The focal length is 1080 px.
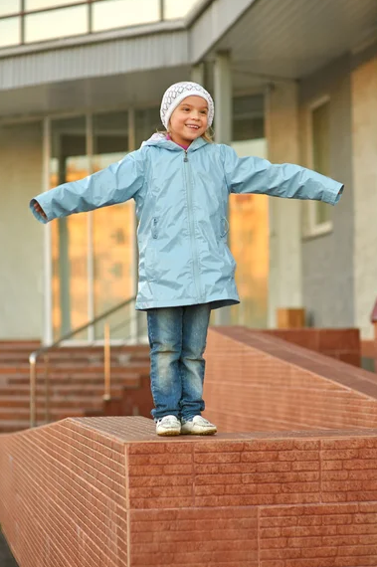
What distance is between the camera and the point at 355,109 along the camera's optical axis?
1326cm

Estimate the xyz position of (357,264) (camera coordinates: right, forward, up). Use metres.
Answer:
(2.08, 13.20, 0.24)

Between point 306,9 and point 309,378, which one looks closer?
point 309,378

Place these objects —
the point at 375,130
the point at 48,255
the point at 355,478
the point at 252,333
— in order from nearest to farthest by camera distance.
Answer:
the point at 355,478 < the point at 252,333 < the point at 375,130 < the point at 48,255

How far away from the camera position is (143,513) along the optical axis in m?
3.92

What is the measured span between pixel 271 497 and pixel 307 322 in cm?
1093

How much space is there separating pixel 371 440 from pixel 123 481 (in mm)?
983

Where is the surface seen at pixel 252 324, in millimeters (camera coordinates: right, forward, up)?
(955, 16123, -619)

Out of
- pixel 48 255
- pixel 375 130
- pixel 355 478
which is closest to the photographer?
pixel 355 478

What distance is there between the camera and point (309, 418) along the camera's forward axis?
278 inches

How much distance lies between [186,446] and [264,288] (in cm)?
1223

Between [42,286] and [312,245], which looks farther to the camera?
[42,286]

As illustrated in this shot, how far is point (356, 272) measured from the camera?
1324 cm

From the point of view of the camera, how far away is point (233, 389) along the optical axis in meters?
9.29

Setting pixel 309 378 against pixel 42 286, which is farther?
pixel 42 286

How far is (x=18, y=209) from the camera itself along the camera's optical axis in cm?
1932

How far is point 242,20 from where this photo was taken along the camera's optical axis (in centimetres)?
1169

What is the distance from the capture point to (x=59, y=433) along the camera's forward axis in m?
5.86

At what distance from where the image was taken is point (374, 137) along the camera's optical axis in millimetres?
12723

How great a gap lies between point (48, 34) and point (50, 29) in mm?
83

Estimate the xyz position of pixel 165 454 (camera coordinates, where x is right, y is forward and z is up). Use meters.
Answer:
(-0.08, 3.99, -0.63)

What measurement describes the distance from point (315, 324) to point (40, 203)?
10508 millimetres

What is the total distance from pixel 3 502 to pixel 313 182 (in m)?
5.45
